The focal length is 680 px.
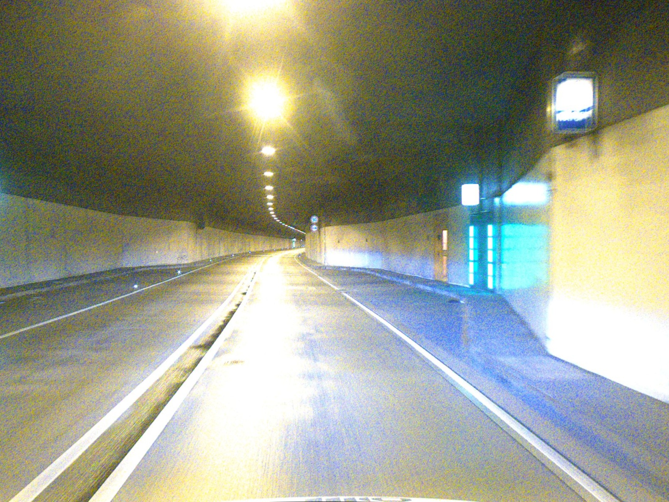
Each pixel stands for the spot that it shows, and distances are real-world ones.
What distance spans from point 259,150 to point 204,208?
31.9 m

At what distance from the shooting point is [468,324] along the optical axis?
12654 mm

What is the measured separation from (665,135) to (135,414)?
5475 millimetres

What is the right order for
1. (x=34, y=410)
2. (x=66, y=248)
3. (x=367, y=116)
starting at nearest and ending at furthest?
(x=34, y=410) → (x=367, y=116) → (x=66, y=248)

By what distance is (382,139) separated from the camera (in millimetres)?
23177

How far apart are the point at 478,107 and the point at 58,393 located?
1343 centimetres

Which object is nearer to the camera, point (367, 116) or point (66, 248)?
point (367, 116)

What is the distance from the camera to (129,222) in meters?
37.9

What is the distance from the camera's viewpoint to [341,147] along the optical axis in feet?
82.2

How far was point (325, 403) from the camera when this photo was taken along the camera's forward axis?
6681mm

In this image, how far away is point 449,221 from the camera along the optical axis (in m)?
24.2

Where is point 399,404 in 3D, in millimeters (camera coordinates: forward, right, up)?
(6668, 636, -1438)

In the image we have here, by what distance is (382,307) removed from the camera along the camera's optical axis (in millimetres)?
16585

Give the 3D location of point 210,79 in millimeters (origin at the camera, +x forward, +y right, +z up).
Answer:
(14691, -2703, 3564)

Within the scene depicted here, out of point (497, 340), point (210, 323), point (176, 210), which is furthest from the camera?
point (176, 210)

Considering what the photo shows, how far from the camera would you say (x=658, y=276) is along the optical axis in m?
6.44

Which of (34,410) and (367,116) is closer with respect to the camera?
(34,410)

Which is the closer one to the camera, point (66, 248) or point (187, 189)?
point (66, 248)

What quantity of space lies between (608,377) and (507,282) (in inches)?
425

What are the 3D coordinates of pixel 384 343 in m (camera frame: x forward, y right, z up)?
(10.63, 0.79, -1.38)

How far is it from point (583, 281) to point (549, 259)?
160cm

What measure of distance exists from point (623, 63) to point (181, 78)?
9.96 m

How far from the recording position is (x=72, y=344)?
33.5 feet
